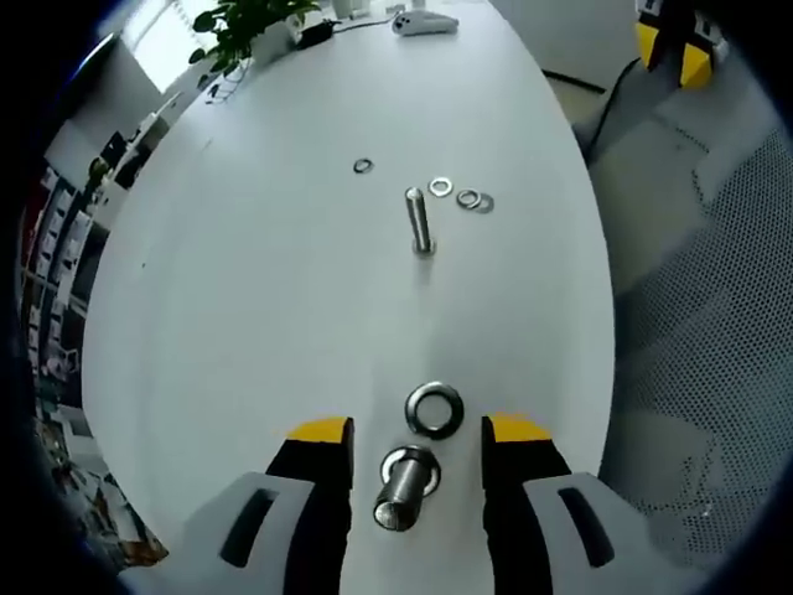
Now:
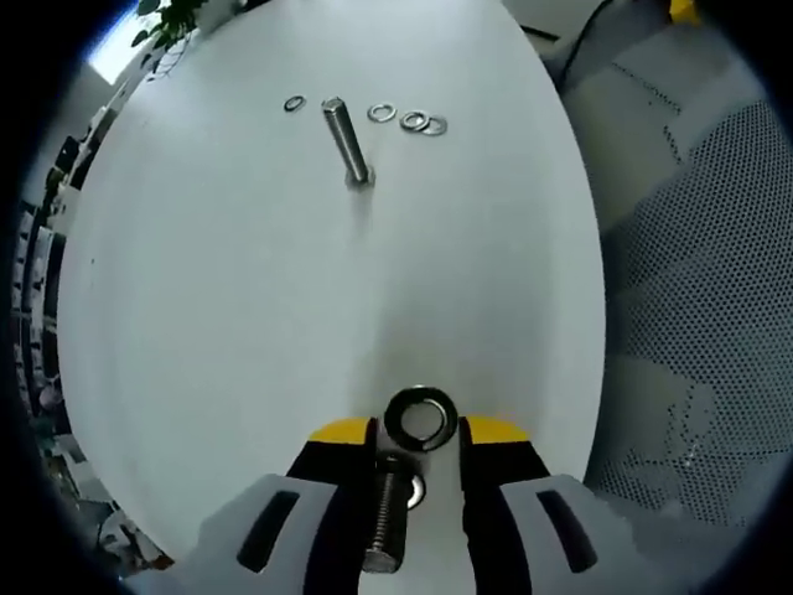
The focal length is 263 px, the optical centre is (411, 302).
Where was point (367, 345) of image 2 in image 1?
[421, 381]
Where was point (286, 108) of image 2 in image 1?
[356, 169]
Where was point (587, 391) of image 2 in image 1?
[596, 429]
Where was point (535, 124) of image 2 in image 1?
[565, 201]
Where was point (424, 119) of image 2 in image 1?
[476, 198]
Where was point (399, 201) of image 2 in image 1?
[454, 269]
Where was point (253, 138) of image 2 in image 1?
[326, 193]
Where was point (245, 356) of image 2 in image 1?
[311, 380]
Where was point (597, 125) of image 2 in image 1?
[619, 195]
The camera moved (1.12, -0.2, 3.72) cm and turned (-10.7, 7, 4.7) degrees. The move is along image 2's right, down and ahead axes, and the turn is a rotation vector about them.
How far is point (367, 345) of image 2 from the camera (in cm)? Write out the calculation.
Same point in image 1: (421, 381)
Lens distortion: small
Without the rotation = (421, 381) rotated by (10.7, -7, -4.7) degrees = (393, 330)
Parallax in x = 393 - 367 = 26 px
Pixels from centre = 393 - 411 = -18 px
Depth = (focal length * move right - pixels from centre * move ahead) / parallax = (263 * 1.12 - (-18) * 3.72) / 26 = (294.56 - (-66.96)) / 26 = 361.52 / 26 = 13.9 cm
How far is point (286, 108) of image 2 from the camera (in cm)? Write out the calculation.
Same point in image 1: (356, 169)
Lens distortion: too large to triangulate
Estimated depth ≈ 14.9 cm
